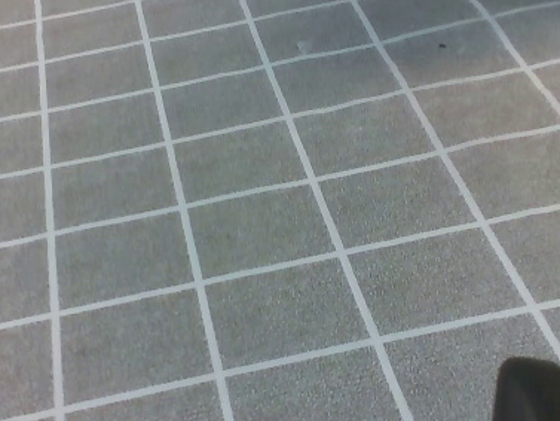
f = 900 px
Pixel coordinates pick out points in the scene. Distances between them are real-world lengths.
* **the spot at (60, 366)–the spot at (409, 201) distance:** 0.133 m
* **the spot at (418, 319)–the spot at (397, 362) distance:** 0.018 m
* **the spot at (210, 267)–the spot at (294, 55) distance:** 0.128 m
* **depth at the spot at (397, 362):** 0.269 m
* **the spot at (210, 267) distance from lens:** 0.304 m
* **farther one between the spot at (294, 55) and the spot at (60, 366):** the spot at (294, 55)
